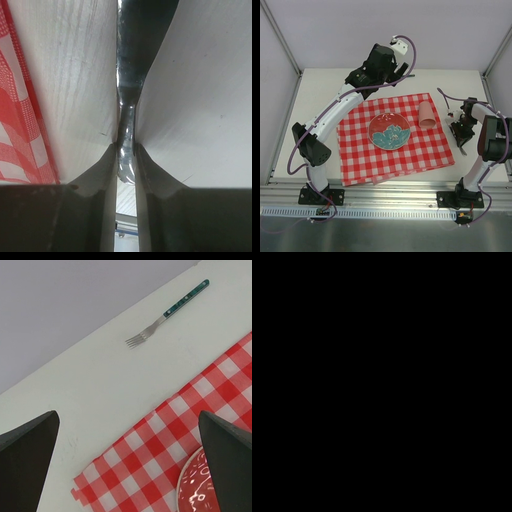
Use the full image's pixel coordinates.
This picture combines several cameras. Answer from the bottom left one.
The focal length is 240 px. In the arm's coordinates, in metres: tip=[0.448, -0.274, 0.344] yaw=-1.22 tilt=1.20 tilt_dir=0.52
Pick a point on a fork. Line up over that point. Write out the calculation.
Fork: pixel (168, 312)
Going straight down, the gripper lands at: (199, 443)
Error right in the picture ≈ -0.040 m
Error up in the picture ≈ 0.274 m
Picture right, in the arm's axes = (cos(yaw), sin(yaw)) = (cos(-1.22), sin(-1.22)) = (0.344, -0.939)
Picture up, in the arm's axes = (-sin(yaw), cos(yaw)) = (0.939, 0.344)
Move = error right × picture right + error up × picture up = -0.040 × (0.344, -0.939) + 0.274 × (0.939, 0.344) = (0.244, 0.132) m
New position = tip + move = (0.448, -0.274) + (0.244, 0.132) = (0.692, -0.142) m
Distance to move = √(0.244² + 0.132²) = 0.277 m
Already lined up (within 0.02 m)? 0.277 ≥ 0.02, so no
